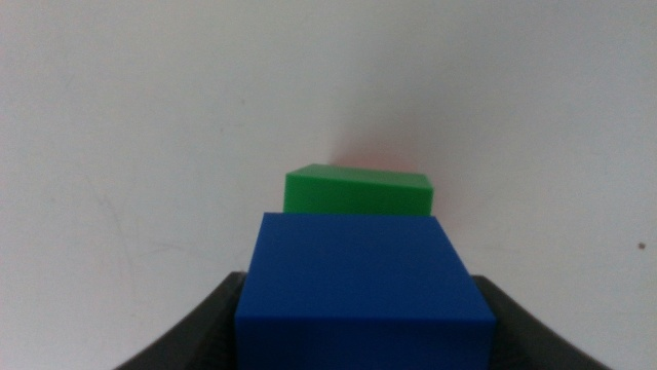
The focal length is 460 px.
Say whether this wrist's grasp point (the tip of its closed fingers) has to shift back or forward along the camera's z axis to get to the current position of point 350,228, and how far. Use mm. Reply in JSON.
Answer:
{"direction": "forward", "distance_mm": 21}

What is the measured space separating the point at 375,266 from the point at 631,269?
185 millimetres

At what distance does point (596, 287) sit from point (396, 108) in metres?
0.137

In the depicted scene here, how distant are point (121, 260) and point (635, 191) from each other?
275mm

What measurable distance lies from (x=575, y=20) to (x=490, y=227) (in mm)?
110

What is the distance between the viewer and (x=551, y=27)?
0.756ft

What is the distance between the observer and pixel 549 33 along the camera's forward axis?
0.231 meters

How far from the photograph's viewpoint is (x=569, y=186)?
23.6 cm

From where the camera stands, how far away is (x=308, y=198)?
0.594 feet

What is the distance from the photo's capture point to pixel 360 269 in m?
0.118

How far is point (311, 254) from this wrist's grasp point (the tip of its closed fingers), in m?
0.018

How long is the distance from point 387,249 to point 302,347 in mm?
40

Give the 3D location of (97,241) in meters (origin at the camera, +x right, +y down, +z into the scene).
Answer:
(-0.128, 0.031, 0.265)

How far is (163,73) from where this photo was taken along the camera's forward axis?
25.3 centimetres

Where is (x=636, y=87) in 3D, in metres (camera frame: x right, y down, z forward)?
(0.155, -0.049, 0.228)

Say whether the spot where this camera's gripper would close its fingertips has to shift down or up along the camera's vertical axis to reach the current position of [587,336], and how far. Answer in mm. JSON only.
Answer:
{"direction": "down", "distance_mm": 45}

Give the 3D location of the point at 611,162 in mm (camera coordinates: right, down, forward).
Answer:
(144, -12, 232)

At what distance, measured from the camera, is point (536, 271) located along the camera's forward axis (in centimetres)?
24.1

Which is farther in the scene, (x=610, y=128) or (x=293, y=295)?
(x=610, y=128)

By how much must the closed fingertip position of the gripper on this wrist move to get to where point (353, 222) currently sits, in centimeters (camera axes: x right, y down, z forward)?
(0.3, -2.1, 2.5)

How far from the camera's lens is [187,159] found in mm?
256

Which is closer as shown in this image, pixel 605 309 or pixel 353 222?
pixel 353 222

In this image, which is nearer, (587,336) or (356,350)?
(356,350)

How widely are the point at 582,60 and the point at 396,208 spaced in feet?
0.431

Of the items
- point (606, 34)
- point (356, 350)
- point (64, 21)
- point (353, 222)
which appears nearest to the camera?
point (356, 350)

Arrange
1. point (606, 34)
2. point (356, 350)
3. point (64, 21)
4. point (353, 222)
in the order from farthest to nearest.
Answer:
point (64, 21), point (606, 34), point (353, 222), point (356, 350)

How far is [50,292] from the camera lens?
271 mm
